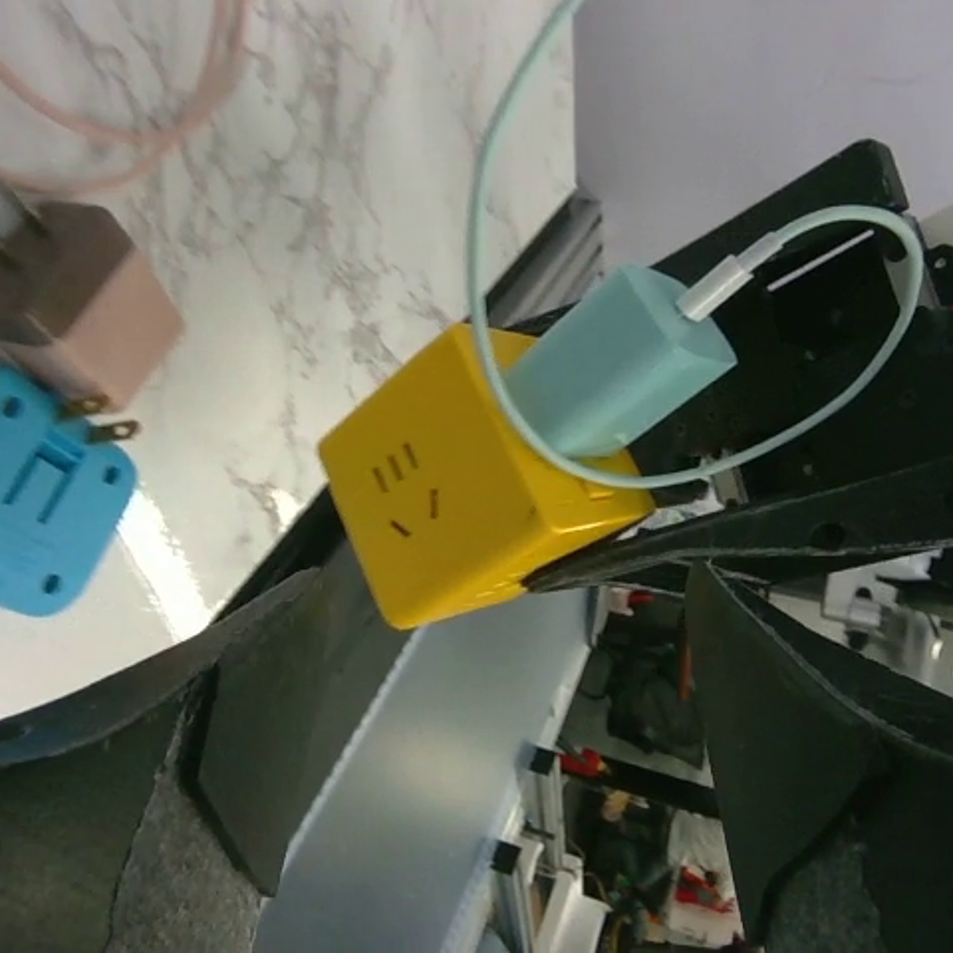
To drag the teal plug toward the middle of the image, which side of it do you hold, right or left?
left
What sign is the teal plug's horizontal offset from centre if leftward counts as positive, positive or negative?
negative
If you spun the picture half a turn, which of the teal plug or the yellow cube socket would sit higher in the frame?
the yellow cube socket
